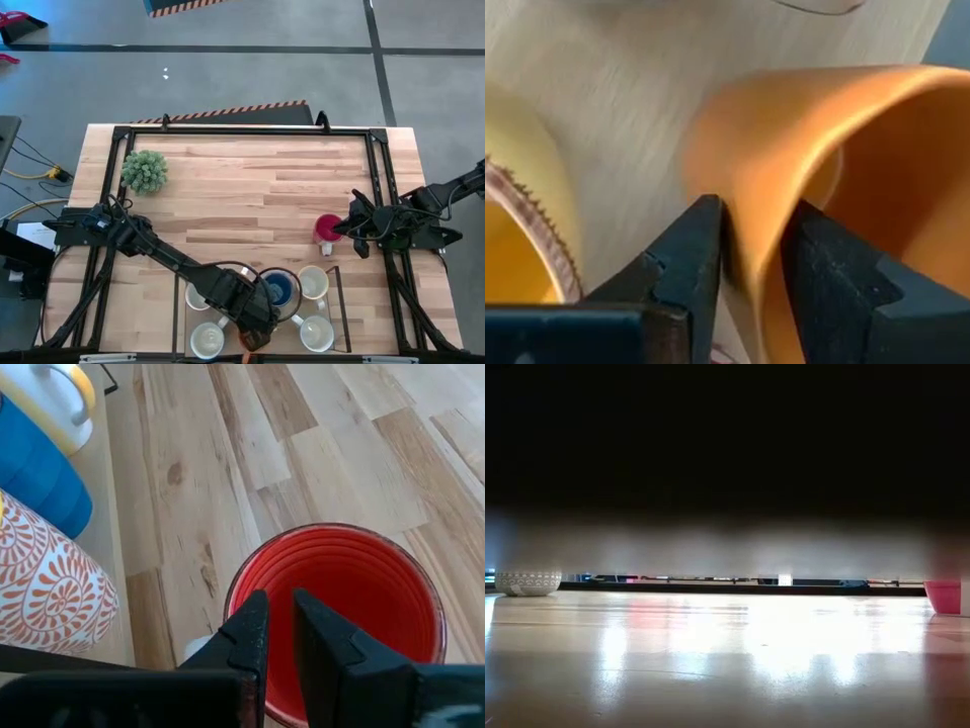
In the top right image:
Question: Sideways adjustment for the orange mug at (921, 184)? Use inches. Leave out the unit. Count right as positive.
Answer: 2.0

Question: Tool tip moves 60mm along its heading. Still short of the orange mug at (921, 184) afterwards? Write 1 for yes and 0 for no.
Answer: 0

